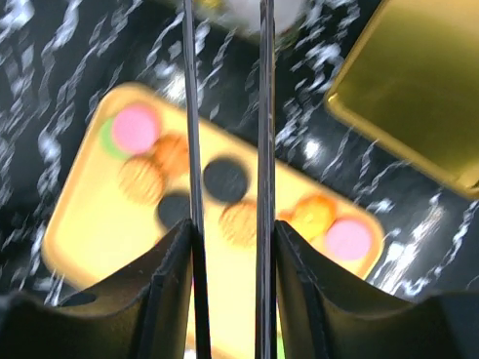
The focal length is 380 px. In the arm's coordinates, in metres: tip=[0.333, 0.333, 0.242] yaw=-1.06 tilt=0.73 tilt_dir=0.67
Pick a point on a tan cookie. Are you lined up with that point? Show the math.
Tan cookie: pixel (142, 180)
Spot straight below the gripper: (269, 162)
Offset right in the picture ≈ -0.123 m
Offset up in the picture ≈ -0.017 m
Picture right, in the arm's axes = (cos(yaw), sin(yaw)) = (cos(-1.06), sin(-1.06)) = (0.489, -0.872)
Picture up, in the arm's axes = (-sin(yaw), cos(yaw)) = (0.872, 0.489)
Move = offset right × picture right + offset up × picture up = -0.123 × (0.489, -0.872) + (-0.017) × (0.872, 0.489) = (-0.075, 0.099) m
Goal = tip + move = (0.333, 0.333) + (-0.075, 0.099) = (0.258, 0.432) m
Distance to move = √((-0.075)² + 0.099²) = 0.124 m
Lined up (within 0.02 m)? 0.124 ≥ 0.02, so no
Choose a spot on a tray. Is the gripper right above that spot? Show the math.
Tray: pixel (440, 81)
Spot straight below the gripper: (269, 162)
Offset right in the picture ≈ 0.153 m
Offset up in the picture ≈ 0.074 m
Picture right, in the arm's axes = (cos(yaw), sin(yaw)) = (cos(-1.06), sin(-1.06)) = (0.489, -0.872)
Picture up, in the arm's axes = (-sin(yaw), cos(yaw)) = (0.872, 0.489)
Move = offset right × picture right + offset up × picture up = 0.153 × (0.489, -0.872) + 0.074 × (0.872, 0.489) = (0.139, -0.097) m
Goal = tip + move = (0.333, 0.333) + (0.139, -0.097) = (0.472, 0.236) m
Distance to move = √(0.139² + (-0.097)²) = 0.169 m
Lined up (within 0.02 m)? 0.169 ≥ 0.02, so no
